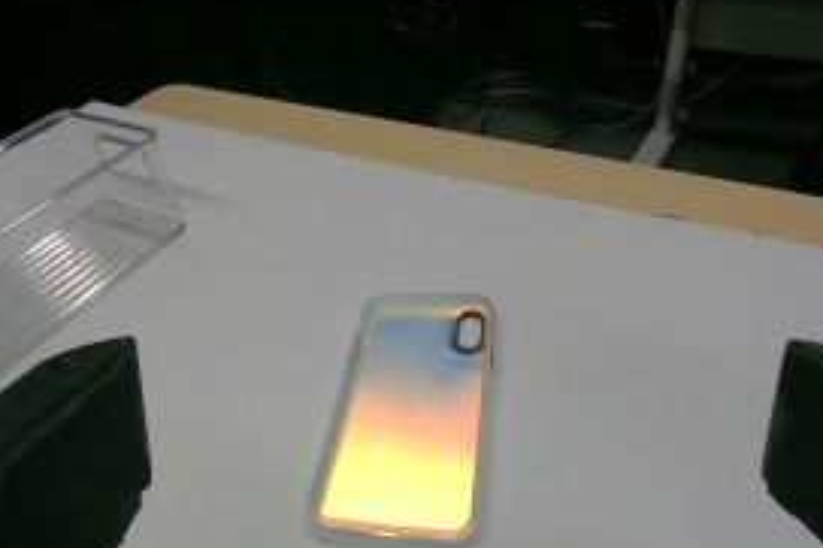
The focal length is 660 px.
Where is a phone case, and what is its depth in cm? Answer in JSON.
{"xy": [397, 479], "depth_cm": 29.5}
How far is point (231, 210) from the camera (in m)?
0.475
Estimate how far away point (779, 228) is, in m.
0.429
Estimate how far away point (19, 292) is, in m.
0.427
